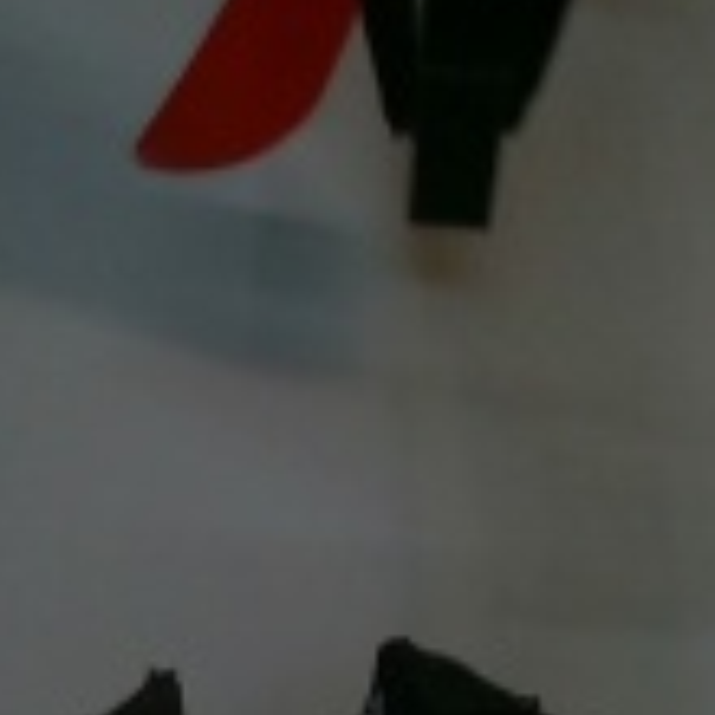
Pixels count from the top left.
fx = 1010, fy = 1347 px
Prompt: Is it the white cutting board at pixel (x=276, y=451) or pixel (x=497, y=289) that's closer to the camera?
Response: The white cutting board at pixel (x=276, y=451).

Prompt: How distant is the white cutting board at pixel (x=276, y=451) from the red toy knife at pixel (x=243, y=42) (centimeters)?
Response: ~11.5cm.

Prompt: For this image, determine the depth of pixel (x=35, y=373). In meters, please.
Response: ~0.264m.

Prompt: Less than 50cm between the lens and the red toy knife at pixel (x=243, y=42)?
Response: Yep.

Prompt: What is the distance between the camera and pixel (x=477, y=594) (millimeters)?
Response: ~261mm.

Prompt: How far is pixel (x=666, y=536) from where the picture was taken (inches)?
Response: ~11.0in.

